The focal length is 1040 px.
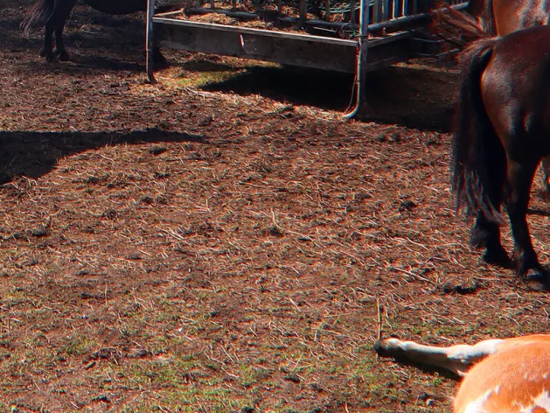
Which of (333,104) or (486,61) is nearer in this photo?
(486,61)

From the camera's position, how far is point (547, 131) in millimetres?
4454

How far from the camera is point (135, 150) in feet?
22.5

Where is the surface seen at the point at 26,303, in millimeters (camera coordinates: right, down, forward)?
(-1055, 407, 4667)

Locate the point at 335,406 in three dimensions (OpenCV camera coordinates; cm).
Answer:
(22, 69, 370)

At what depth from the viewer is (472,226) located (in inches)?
206

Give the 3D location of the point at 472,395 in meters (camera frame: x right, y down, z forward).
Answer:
(0.62, 0.59, 3.25)

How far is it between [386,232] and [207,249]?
0.95m

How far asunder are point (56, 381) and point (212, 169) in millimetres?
2687

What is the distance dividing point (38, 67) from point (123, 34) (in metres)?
1.58

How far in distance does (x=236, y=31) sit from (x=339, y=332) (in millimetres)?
4360

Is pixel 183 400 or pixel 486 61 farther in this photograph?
pixel 486 61

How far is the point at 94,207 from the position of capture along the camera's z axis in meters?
5.85

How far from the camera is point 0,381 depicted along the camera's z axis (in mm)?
3983

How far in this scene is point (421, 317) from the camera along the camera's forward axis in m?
4.42

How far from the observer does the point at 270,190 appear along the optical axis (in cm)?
610

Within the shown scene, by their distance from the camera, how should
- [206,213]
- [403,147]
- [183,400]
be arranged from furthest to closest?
[403,147] > [206,213] > [183,400]

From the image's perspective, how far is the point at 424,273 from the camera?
492cm

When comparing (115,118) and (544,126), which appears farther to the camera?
(115,118)

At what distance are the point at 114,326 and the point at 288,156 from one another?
2607mm

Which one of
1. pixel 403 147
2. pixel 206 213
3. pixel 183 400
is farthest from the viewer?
pixel 403 147

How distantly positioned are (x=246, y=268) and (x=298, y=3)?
3.76 metres

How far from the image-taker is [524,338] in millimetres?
3426
